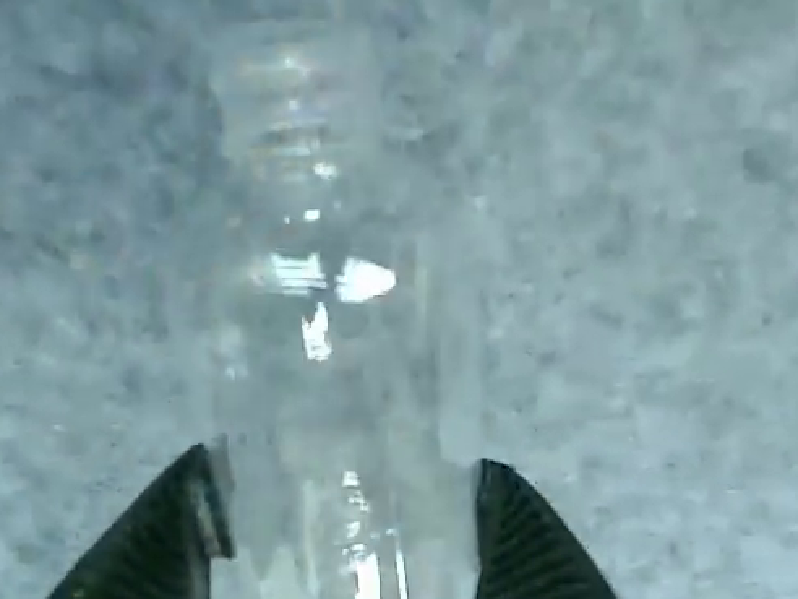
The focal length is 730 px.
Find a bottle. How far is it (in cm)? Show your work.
Position in the image: (326, 280)
Edge pixels: (215, 385), (470, 365)
Apparent size = √((470 − 215)² + (385 − 365)²) = 256 px
Real size ≈ 4.7 cm
Distance = focal length × real size / apparent size = 730 × 4.7 / 256 = 13.4 cm
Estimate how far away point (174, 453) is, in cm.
15.0
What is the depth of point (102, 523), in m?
0.16
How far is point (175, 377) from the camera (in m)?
0.14
